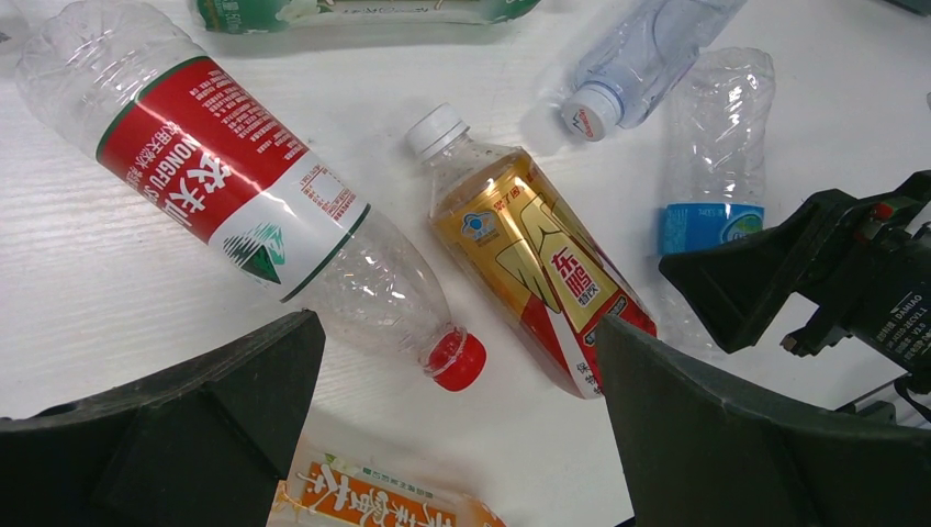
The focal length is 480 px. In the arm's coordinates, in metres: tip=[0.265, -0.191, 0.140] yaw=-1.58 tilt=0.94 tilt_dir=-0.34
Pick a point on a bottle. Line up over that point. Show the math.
Bottle: at (124, 85)
Spot straight below the gripper: (393, 301)
Gap right in the picture ≈ -0.102 m
Gap up in the picture ≈ 0.082 m
Picture right, in the arm's axes = (cos(yaw), sin(yaw)) = (cos(-1.58), sin(-1.58)) = (-0.009, -1.000)
Picture up, in the arm's axes = (-sin(yaw), cos(yaw)) = (1.000, -0.009)
Move = gap right * picture right + gap up * picture up = -0.102 * (-0.009, -1.000) + 0.082 * (1.000, -0.009) = (0.083, 0.101) m
Goal = tip + move = (0.265, -0.191) + (0.083, 0.101) = (0.348, -0.090) m
Length of the move = sqrt(0.083^2 + 0.101^2) = 0.131 m
Lined up before the move (within 0.02 m)? 0.131 >= 0.02, so no
